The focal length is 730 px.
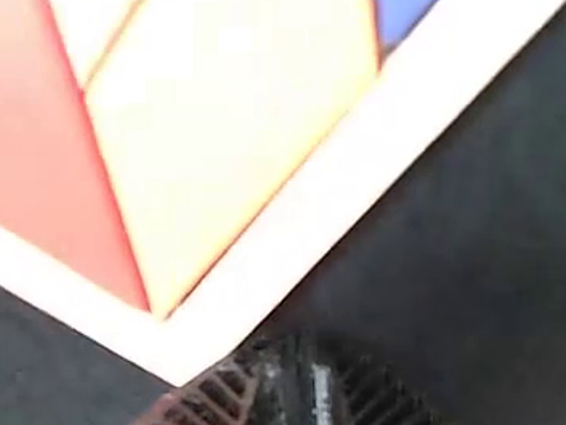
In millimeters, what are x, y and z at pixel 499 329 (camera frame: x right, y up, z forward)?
(33, -18, 107)

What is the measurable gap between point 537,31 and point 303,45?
2.8 cm

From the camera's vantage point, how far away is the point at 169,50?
0.091 meters

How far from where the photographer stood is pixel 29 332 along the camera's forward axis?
0.387 feet

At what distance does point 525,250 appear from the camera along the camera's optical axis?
100mm

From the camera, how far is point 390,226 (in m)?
0.101

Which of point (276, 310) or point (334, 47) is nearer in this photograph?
point (334, 47)

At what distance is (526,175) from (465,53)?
0.062 ft

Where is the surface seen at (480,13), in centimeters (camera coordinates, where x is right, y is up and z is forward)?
(2.3, 2.3, 8.5)

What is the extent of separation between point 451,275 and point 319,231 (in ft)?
0.066

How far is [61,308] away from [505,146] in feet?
0.228

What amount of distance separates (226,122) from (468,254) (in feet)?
0.125

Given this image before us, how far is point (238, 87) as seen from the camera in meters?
0.092

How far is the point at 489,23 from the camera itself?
8.5 centimetres

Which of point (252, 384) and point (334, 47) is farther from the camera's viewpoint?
point (252, 384)

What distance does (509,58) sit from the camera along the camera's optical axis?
0.087m

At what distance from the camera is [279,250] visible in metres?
0.104

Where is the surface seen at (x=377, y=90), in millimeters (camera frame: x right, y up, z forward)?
(12, 15, 90)

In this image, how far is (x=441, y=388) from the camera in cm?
11.4
